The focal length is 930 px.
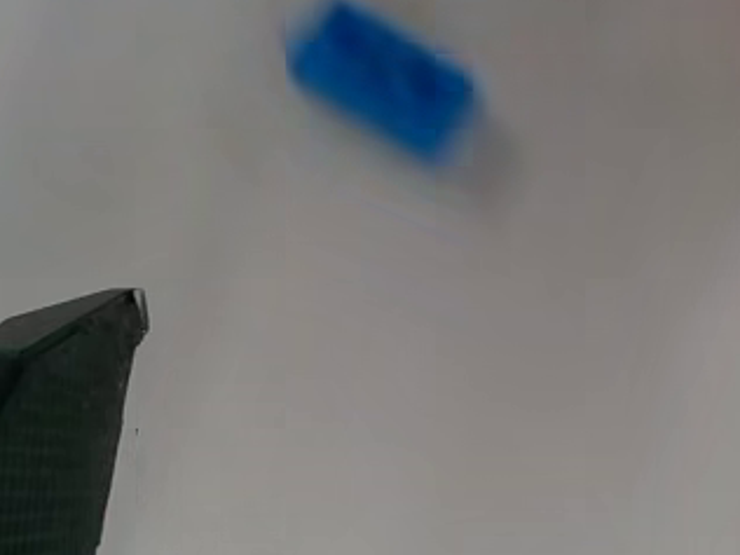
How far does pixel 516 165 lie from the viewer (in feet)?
0.580

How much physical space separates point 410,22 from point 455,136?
0.028 metres

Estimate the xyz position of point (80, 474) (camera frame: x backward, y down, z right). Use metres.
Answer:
(-0.088, 0.018, -0.027)

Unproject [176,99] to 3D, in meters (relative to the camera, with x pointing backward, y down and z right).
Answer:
(-0.183, -0.035, -0.038)

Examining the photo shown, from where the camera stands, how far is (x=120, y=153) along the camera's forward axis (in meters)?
0.181

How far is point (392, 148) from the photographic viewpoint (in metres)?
0.179

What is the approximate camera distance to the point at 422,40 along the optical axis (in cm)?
18.3

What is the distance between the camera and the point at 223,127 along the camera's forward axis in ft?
0.595

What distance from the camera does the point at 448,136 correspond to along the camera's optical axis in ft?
0.566

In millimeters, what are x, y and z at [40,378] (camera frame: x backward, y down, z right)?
(-78, 8, -27)

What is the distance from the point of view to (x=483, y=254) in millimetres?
173

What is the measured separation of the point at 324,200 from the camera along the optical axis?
177 millimetres

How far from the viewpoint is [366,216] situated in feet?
0.578
